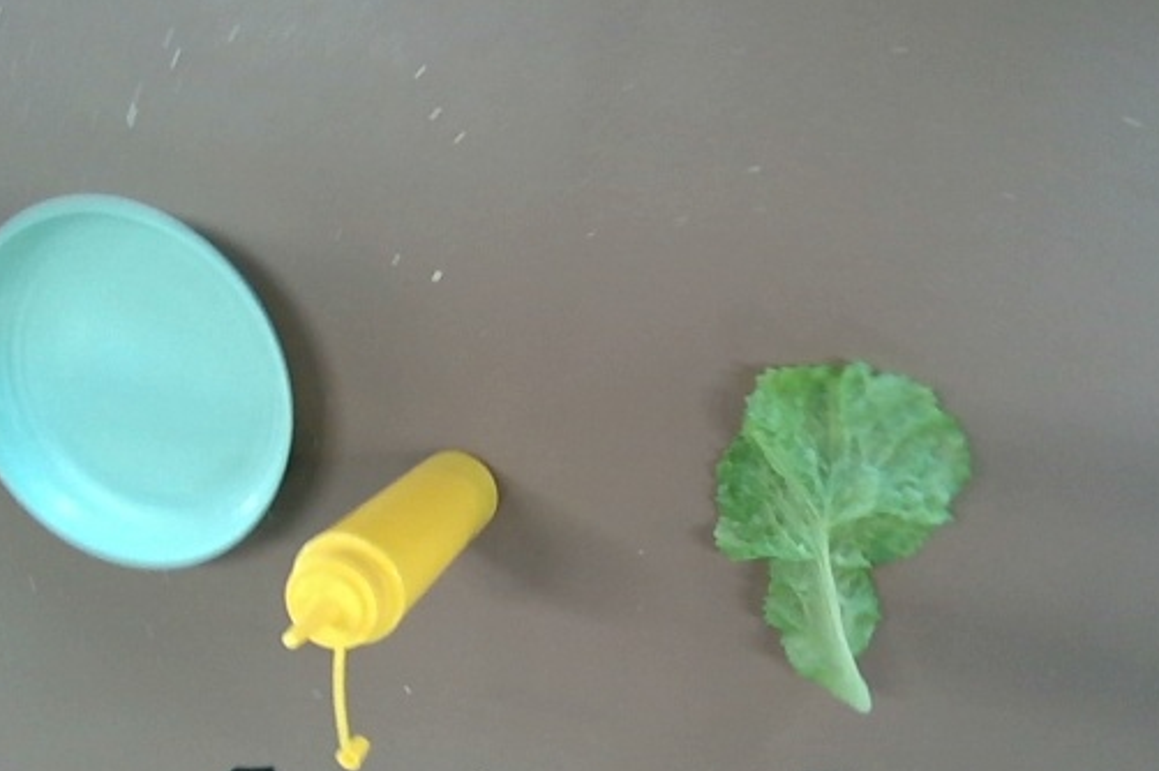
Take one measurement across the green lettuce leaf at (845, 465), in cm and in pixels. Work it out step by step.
Actual size ≈ 13.9 cm
Edge pixels: (776, 628), (886, 371)
Size in pixels = √((886 − 776)² + (628 − 371)²) = 280 px
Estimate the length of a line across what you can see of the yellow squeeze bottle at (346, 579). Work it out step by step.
Actual size ≈ 4.8 cm
Edge pixels: (298, 554), (406, 611)
Size in pixels = √((406 − 298)² + (611 − 554)²) = 122 px
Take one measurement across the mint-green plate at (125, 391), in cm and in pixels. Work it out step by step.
Actual size ≈ 20.1 cm
Edge pixels: (37, 207), (211, 556)
Size in pixels = √((211 − 37)² + (556 − 207)²) = 390 px
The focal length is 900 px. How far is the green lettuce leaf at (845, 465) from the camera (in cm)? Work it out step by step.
Depth = focal length × actual size / size in pixels = 900 × 13.9 / 280 = 44.7 cm
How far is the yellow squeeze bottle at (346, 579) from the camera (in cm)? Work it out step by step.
Depth = focal length × actual size / size in pixels = 900 × 4.8 / 122 = 35.4 cm
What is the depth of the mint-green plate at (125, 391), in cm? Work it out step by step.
Depth = focal length × actual size / size in pixels = 900 × 20.1 / 390 = 46.4 cm
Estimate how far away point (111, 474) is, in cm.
52.0
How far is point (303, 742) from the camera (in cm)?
55.6
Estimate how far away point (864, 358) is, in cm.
42.8
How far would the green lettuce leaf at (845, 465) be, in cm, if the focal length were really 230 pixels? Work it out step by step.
Depth = focal length × actual size / size in pixels = 230 × 13.9 / 280 = 11.4 cm
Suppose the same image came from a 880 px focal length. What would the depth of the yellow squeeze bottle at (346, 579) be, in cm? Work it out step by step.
Depth = focal length × actual size / size in pixels = 880 × 4.8 / 122 = 34.6 cm
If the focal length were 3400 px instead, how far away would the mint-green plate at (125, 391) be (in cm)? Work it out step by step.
Depth = focal length × actual size / size in pixels = 3400 × 20.1 / 390 = 175.2 cm
